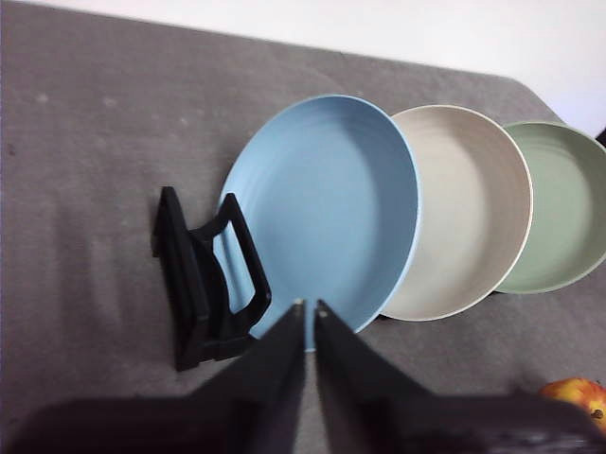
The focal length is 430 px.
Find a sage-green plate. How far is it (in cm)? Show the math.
Position in the image: (564, 248)
Opposite edges: (550, 290), (558, 124)
Apparent span = √((558 - 550)² + (290 - 124)²) = 166 px
Real span ≈ 18.5 cm
Distance = focal length · real span / apparent span = 430 · 18.5 / 166 = 47.9 cm
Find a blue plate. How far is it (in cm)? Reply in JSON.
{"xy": [323, 182], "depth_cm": 36.3}
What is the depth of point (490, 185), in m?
0.373
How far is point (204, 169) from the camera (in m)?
0.478
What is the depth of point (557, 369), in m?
0.481
